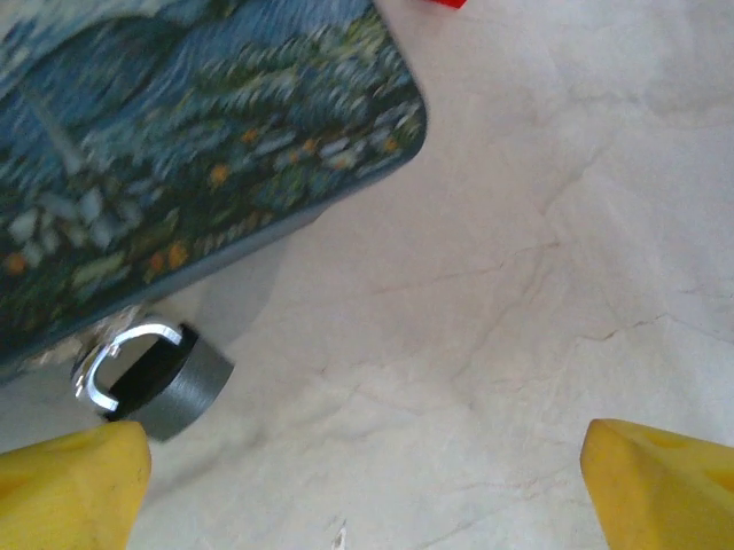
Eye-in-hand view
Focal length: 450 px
- Give the two-axis move, ignoring depth, that centers the gripper on the blue painted tin at (195,160). Use cm. Digits only. Count right and down as positive.
= (-3.1, -5.5)
- what sideways move puts the gripper in line with the padlock at (154,371)? Use cm. Digits only. Count right as positive.
= -5.7
- how far is the padlock at (154,371) in front of gripper along the direction its pointing
Use cm. Digits only.
= 3.1
- Forward gap along the gripper's axis between gripper tips and the blue painted tin at (195,160)? Use cm. Digits only.
= 1.6
